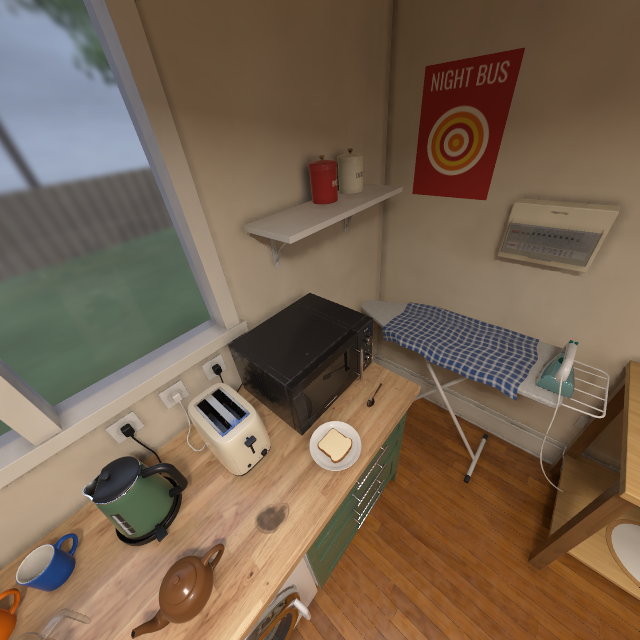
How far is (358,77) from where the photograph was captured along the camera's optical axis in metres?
1.13

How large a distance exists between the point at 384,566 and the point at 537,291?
5.081 feet

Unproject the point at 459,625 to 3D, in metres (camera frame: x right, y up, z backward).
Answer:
(0.613, -1.343, -1.212)

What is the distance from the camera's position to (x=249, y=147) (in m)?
0.89

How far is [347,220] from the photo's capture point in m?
1.40

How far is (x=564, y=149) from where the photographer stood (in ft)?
3.34

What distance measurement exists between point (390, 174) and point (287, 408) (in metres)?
1.31

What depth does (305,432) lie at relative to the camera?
1.02 metres

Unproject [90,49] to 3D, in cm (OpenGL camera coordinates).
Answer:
(-183.5, 216.3, -220.5)

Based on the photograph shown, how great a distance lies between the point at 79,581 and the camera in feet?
2.41

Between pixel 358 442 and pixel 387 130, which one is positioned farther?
pixel 387 130

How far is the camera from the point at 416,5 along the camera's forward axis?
109.1 centimetres

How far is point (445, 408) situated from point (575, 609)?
1060 millimetres

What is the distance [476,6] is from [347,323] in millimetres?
1227

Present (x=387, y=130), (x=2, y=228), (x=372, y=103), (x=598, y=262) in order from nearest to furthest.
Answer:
(x=598, y=262), (x=372, y=103), (x=387, y=130), (x=2, y=228)

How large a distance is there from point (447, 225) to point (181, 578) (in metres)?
1.66

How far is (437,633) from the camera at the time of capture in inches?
47.22

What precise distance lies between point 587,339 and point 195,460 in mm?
1742

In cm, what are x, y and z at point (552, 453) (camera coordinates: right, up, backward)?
(140.1, -80.4, -166.2)

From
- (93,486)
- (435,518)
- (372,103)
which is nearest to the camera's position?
(93,486)

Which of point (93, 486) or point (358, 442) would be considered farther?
point (358, 442)

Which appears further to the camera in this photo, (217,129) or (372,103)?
(372,103)

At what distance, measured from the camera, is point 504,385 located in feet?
3.78
